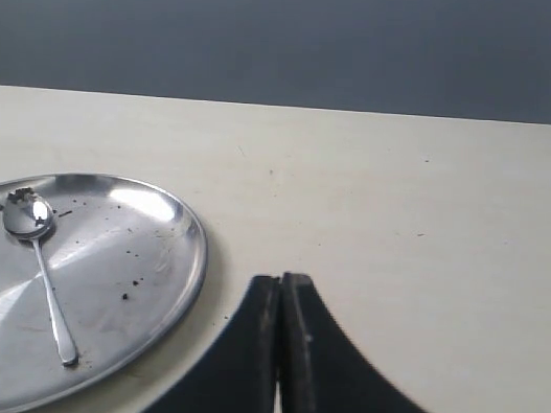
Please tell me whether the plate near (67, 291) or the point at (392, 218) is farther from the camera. The point at (392, 218)
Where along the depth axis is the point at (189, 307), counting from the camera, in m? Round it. ~0.37 meters
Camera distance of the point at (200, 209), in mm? ~474 millimeters
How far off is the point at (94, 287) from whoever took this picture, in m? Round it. ~0.39 meters
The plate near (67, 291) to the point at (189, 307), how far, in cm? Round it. ~9 centimeters
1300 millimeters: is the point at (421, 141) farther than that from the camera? No
